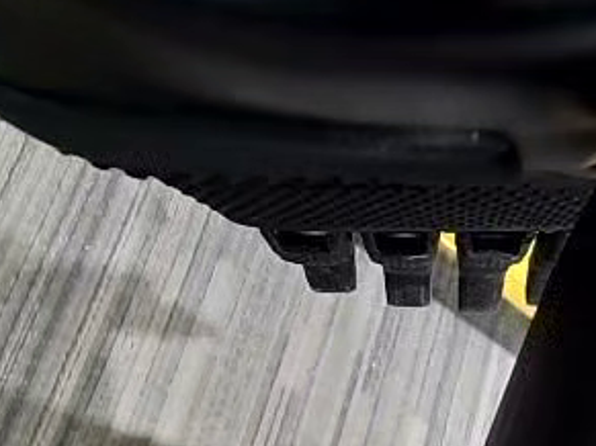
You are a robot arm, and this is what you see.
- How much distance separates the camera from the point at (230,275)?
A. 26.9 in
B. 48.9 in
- A.
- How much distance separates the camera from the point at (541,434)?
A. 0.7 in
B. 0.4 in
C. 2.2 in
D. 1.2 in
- C.
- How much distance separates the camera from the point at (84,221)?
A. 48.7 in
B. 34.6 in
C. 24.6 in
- C.
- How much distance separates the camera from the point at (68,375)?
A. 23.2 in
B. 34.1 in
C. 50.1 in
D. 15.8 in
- A.
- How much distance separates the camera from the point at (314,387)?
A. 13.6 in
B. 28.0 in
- B.
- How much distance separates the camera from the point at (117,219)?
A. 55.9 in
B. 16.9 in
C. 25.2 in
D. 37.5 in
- C.
